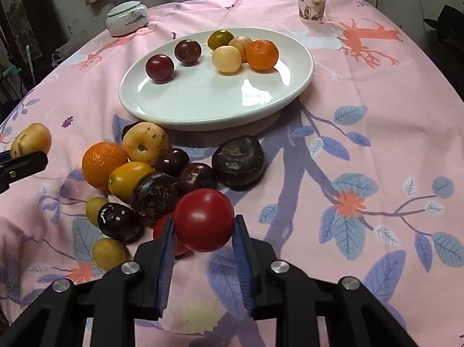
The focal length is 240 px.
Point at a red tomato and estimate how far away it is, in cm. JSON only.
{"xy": [204, 219], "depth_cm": 10.6}
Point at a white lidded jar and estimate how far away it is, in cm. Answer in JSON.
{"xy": [126, 19], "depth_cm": 56.5}
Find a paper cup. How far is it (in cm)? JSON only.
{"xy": [311, 2], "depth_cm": 36.9}
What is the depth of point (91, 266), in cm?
17.0
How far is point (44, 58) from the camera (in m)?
1.32
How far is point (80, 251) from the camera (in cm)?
18.1
